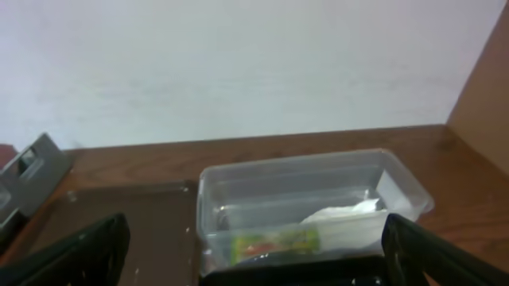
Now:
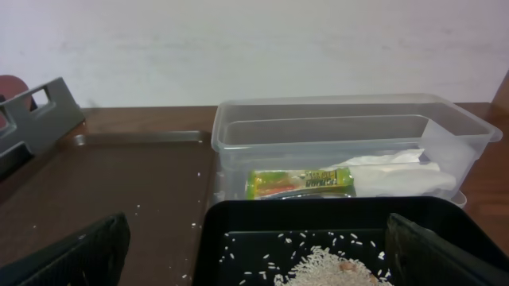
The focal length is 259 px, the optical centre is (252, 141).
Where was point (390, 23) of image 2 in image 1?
[354, 63]
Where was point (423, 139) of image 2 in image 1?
[379, 187]
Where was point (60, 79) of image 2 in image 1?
[45, 134]
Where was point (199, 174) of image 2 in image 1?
[187, 230]
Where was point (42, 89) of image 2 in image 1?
[29, 150]
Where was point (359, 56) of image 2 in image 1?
[327, 92]
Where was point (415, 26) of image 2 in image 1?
[377, 64]
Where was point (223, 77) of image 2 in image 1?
[203, 116]
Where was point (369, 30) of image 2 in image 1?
[336, 69]
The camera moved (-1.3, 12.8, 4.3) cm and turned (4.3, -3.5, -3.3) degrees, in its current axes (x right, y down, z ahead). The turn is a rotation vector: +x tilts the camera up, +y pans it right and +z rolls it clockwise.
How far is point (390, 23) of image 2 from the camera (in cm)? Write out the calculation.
Match in image 1: (354, 63)
Lens distortion: small
Corrected for the turn = (354, 63) rotated by (-4.3, 3.5, 3.3) degrees = (374, 88)
Shift in y = 88 - 23 = 65 px
Pixels from centre = 88 - 141 = -53 px
Depth = (focal length × move down - pixels from centre × move ahead) / shift = (259 × 12.8 - (-53) × 4.3) / 65 = (3315.2 - (-227.9)) / 65 = 3543.1 / 65 = 54.5 cm
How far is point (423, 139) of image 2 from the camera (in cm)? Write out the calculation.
Match in image 1: (379, 187)
Lens distortion: small
Corrected for the turn = (379, 187) rotated by (-4.3, 3.5, 3.3) degrees = (398, 217)
Shift in y = 217 - 139 = 78 px
Pixels from centre = 217 - 141 = 76 px
Depth = (focal length × move down - pixels from centre × move ahead) / shift = (259 × 12.8 - 76 × 4.3) / 78 = (3315.2 - 326.8) / 78 = 2988.4 / 78 = 38.3 cm
